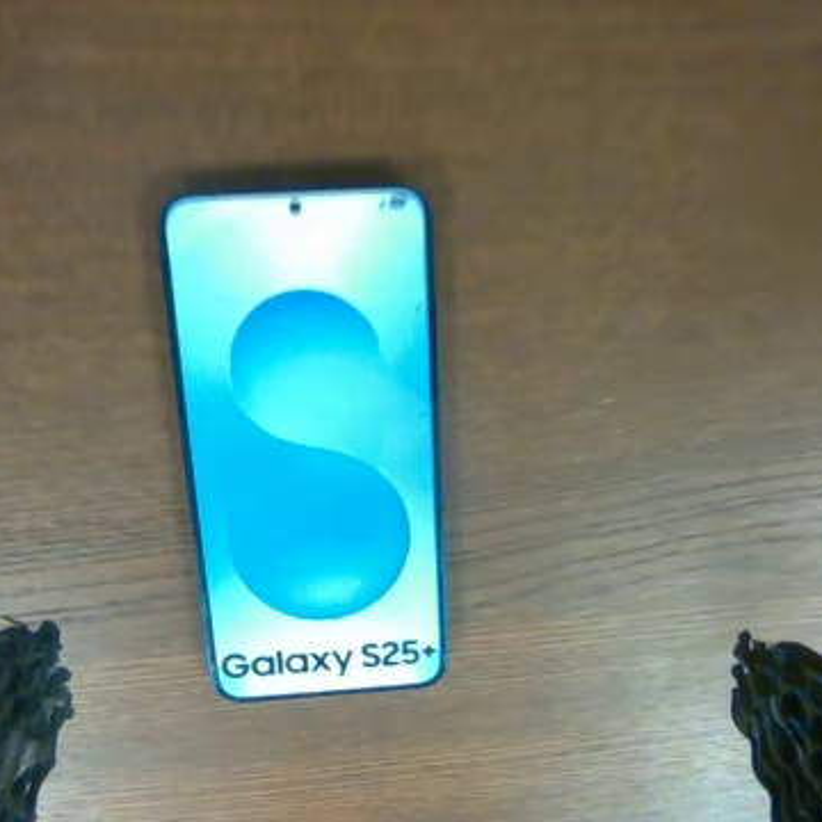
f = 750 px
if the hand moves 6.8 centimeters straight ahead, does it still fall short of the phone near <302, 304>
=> yes
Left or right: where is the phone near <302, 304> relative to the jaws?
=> left
